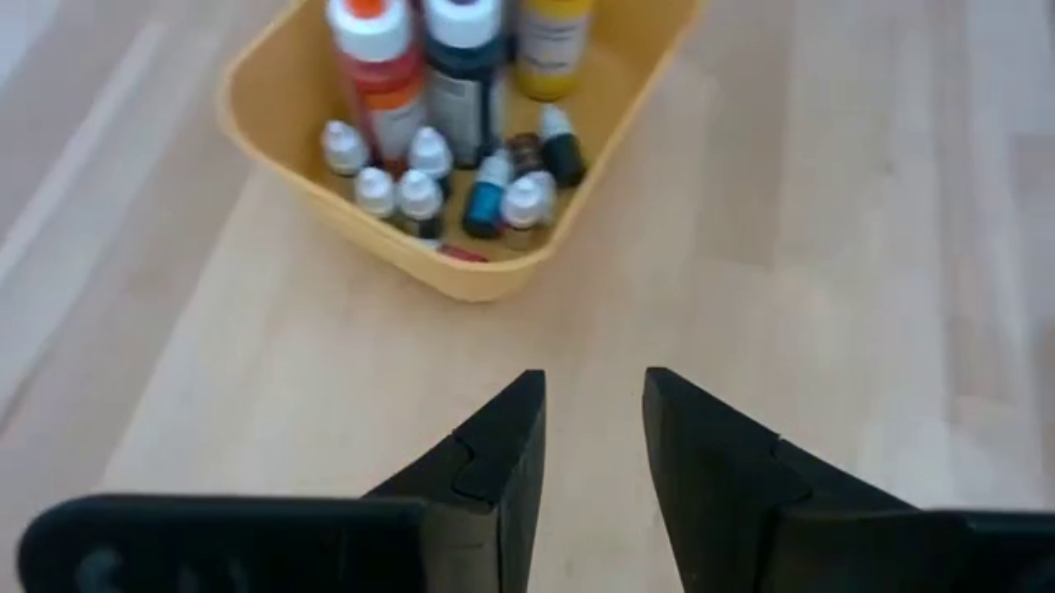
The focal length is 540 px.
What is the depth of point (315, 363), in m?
0.24
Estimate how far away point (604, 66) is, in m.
0.32
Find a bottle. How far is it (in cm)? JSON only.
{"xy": [375, 88], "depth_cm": 21.4}
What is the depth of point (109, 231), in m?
0.26
